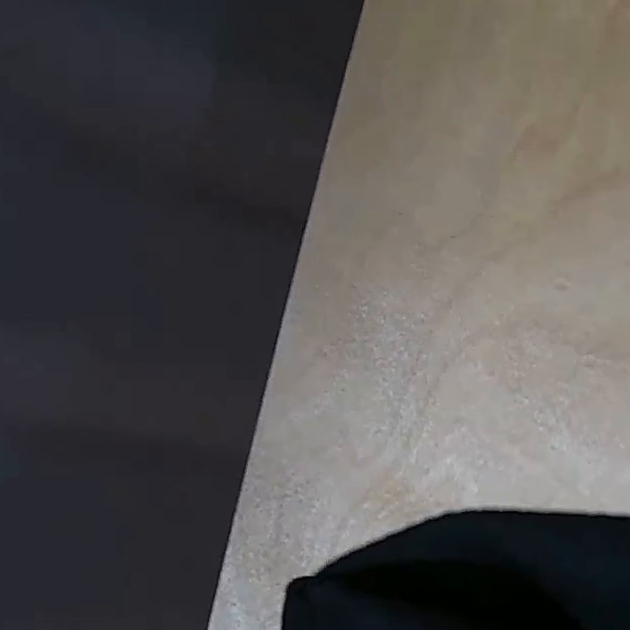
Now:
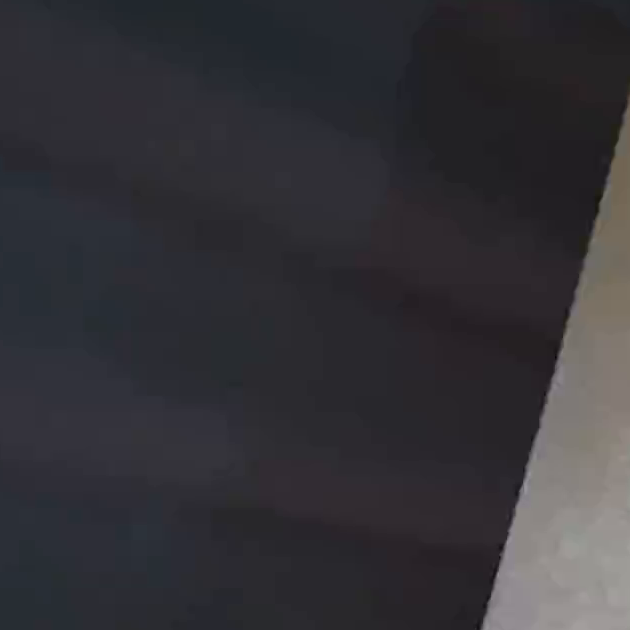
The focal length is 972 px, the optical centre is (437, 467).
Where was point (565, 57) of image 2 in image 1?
out of view
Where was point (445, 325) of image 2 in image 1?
[281, 238]
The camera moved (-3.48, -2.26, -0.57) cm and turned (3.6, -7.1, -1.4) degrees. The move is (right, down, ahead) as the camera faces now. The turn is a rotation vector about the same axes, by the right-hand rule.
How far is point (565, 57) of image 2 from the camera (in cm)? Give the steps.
In image 1: out of view, so can't triangulate
Depth ~ 93.5 cm
